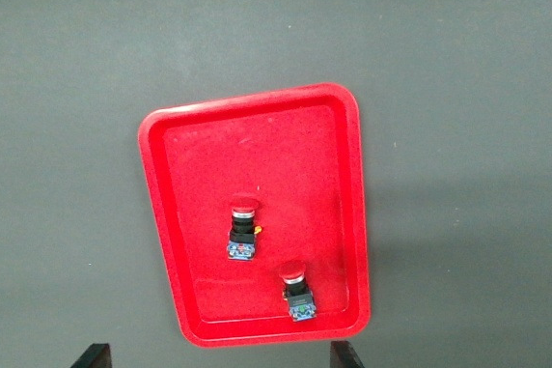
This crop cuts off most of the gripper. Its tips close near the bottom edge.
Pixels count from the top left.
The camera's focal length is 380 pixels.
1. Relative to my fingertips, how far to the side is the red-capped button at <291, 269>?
2.8 inches to the right
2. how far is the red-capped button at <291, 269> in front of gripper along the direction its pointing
Approx. 13.4 inches
